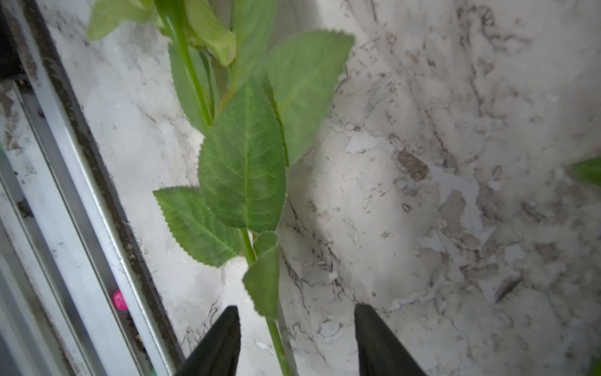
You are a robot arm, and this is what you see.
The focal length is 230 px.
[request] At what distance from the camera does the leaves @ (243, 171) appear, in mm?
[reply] 88 mm
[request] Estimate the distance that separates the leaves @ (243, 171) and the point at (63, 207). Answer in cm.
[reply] 11.3 cm
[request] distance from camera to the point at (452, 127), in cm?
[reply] 11.4 cm
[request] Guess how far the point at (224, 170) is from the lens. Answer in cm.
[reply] 9.0 cm
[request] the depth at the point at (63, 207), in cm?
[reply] 11.9 cm
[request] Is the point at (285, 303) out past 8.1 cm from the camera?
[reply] yes
